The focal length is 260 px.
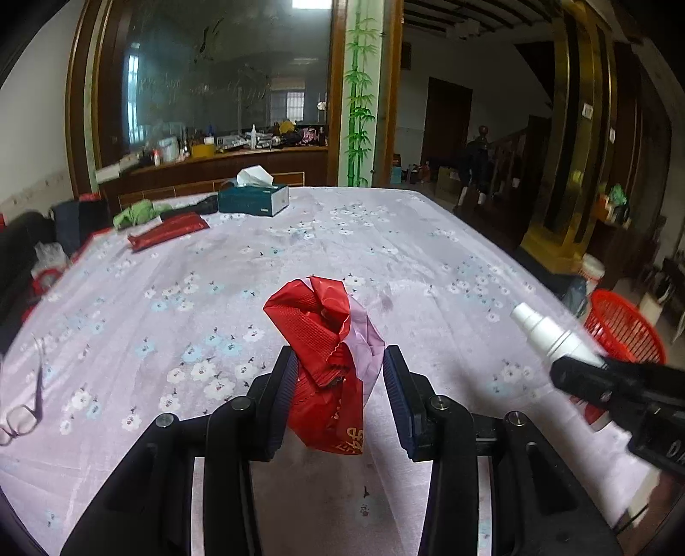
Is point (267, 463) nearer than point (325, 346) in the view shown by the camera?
No

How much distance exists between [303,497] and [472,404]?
0.507 feet

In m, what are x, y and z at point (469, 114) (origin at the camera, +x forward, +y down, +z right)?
(3.809, -3.243, 2.456)

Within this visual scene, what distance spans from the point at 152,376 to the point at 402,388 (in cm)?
23.3

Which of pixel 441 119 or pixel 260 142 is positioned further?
pixel 441 119

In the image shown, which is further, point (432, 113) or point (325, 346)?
point (432, 113)

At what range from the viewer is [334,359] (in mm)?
100

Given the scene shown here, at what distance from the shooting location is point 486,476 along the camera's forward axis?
12.6cm

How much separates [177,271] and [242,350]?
203 mm

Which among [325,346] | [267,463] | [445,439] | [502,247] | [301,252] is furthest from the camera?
[502,247]

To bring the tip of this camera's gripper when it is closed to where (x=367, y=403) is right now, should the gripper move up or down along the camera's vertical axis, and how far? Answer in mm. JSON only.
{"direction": "down", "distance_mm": 61}

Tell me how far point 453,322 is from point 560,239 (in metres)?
1.98

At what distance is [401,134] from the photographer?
4.08 metres

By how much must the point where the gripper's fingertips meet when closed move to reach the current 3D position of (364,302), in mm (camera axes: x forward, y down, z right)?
(173, -14, 27)

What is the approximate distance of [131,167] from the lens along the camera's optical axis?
0.85m

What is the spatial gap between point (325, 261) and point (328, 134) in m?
0.88

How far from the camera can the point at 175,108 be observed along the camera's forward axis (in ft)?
2.88

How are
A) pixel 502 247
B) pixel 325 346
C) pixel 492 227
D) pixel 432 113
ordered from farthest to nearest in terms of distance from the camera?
1. pixel 432 113
2. pixel 492 227
3. pixel 502 247
4. pixel 325 346

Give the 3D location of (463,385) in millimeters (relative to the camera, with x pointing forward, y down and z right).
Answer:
(209, 91, 112)

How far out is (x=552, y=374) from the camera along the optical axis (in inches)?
3.94

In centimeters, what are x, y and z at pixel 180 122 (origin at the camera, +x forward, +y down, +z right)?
(92.1, -78.3, -77.9)

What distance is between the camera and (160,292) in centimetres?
29.8

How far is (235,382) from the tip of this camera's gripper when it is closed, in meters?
0.13

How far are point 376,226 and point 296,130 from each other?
2.673 feet

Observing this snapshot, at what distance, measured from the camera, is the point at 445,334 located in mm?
264

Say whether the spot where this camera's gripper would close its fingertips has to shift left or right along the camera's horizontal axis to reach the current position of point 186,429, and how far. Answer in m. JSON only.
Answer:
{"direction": "left", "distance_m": 0.049}

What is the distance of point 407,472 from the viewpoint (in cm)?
14.5
